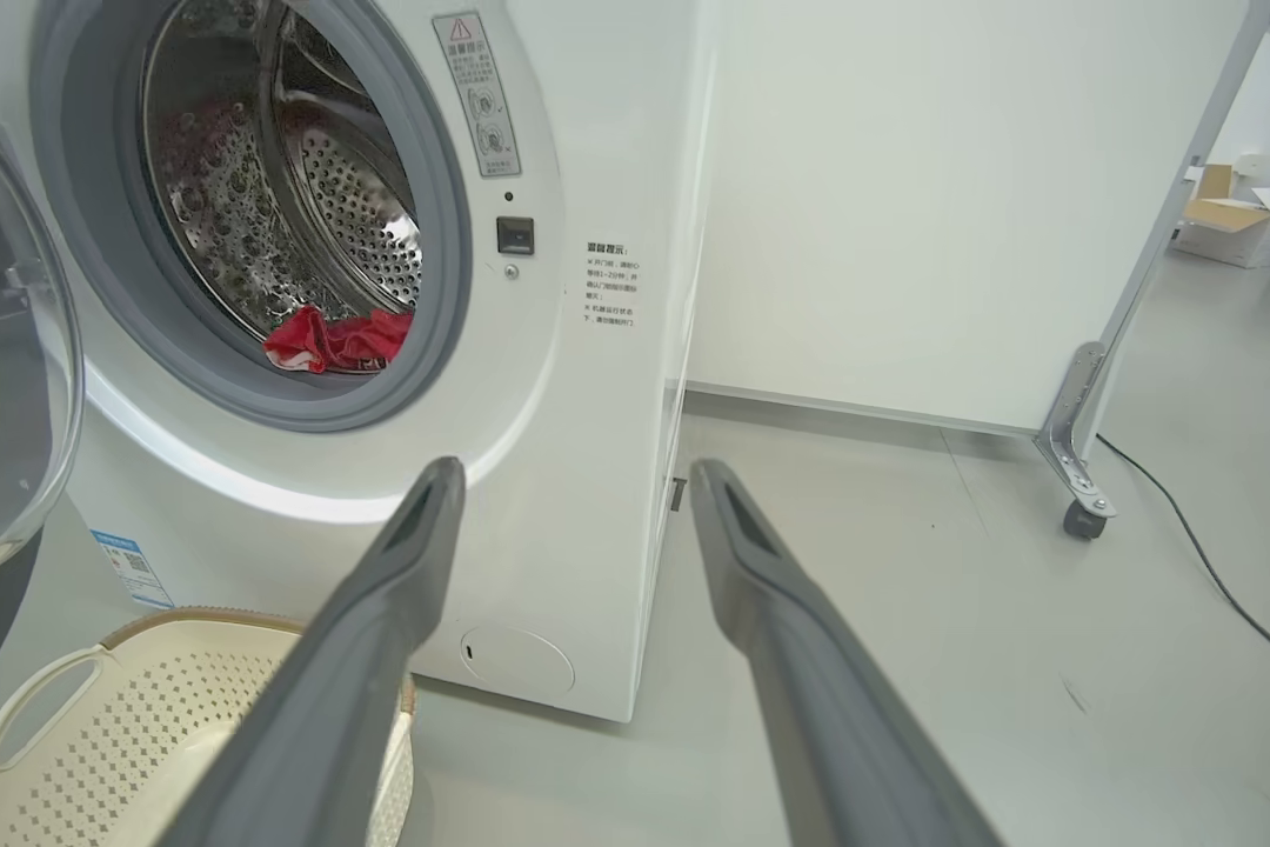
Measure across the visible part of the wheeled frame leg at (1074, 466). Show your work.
Physical span ≈ 23.9 cm
Opposite edges: (1068, 369), (1079, 536)
Apparent span = sqrt((1079 - 1068)^2 + (536 - 369)^2) = 167 px
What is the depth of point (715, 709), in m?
0.560
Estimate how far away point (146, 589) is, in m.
0.611
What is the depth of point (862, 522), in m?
0.800
